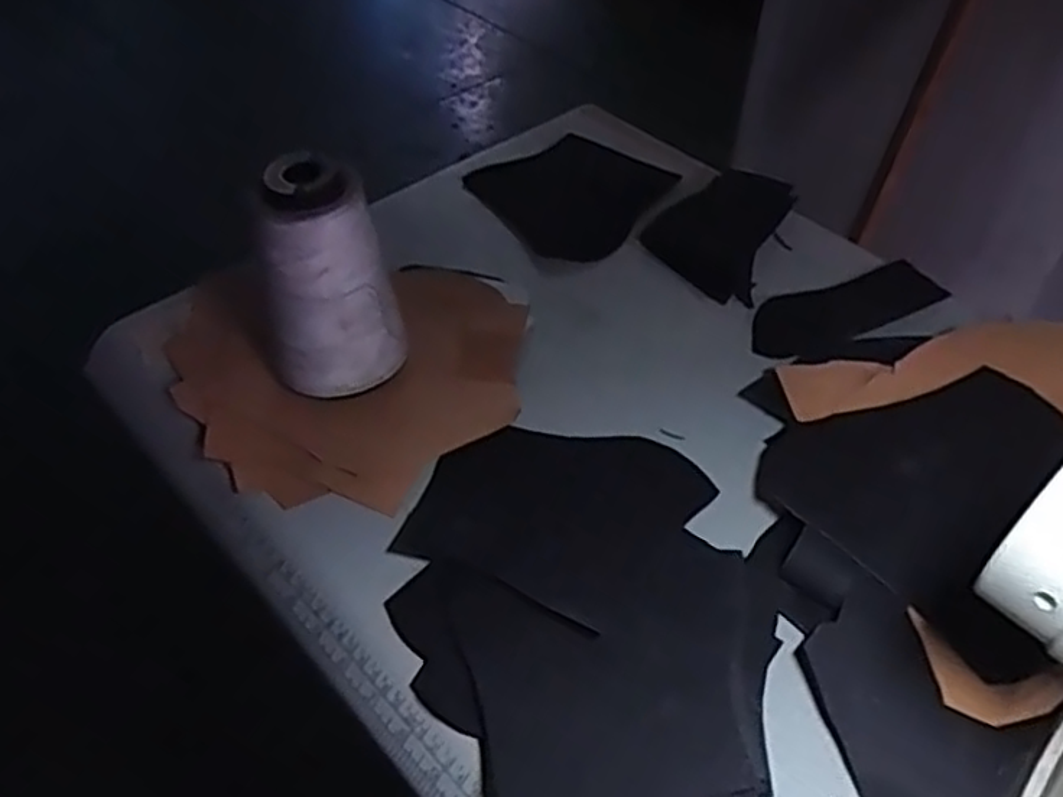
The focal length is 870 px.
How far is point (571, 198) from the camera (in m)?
0.718
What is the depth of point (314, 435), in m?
0.545
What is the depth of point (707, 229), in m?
0.665
